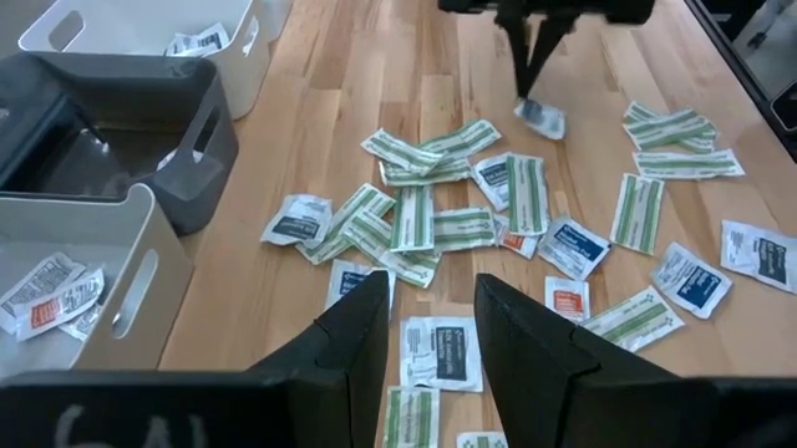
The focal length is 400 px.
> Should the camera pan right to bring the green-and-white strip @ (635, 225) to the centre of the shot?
yes
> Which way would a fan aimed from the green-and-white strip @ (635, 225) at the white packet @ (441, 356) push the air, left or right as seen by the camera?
left
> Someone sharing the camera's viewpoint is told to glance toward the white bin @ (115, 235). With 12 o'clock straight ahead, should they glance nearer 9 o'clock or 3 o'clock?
9 o'clock
